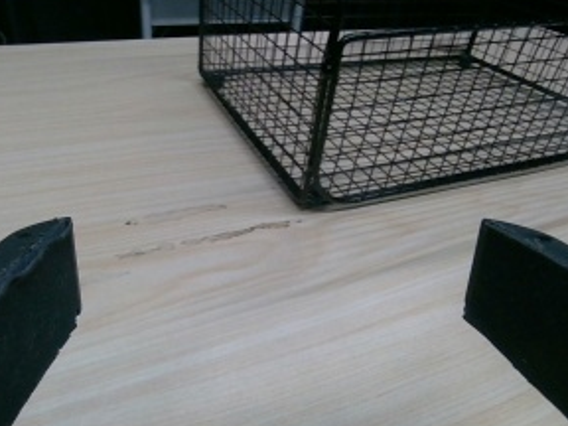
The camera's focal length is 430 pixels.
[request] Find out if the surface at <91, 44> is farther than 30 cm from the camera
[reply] Yep.
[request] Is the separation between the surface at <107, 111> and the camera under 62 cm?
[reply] Yep.
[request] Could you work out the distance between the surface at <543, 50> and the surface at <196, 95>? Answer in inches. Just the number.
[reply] 19.1
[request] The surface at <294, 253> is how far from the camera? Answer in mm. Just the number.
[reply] 226
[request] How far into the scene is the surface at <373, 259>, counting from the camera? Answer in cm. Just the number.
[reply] 23.1
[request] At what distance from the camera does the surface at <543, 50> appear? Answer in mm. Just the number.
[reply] 594
